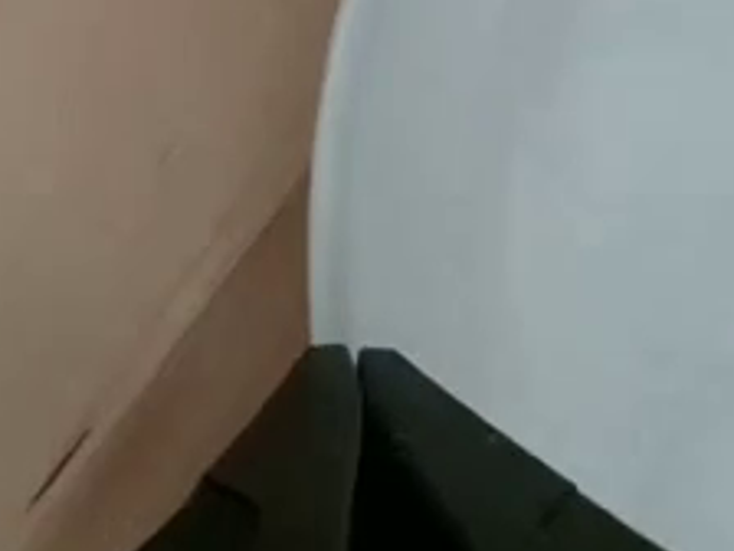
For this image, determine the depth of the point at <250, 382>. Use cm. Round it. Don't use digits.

Fourteen centimetres.

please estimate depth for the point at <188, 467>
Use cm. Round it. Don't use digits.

Fourteen centimetres.

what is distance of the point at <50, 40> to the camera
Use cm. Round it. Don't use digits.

Fourteen centimetres.

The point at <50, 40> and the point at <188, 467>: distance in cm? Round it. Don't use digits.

Six centimetres.

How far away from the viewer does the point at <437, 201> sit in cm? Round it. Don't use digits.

Thirteen centimetres.

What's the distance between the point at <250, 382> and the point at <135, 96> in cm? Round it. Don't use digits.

Four centimetres.

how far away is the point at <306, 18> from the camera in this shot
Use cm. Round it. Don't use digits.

Fifteen centimetres.

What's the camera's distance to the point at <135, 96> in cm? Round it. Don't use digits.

Fourteen centimetres.

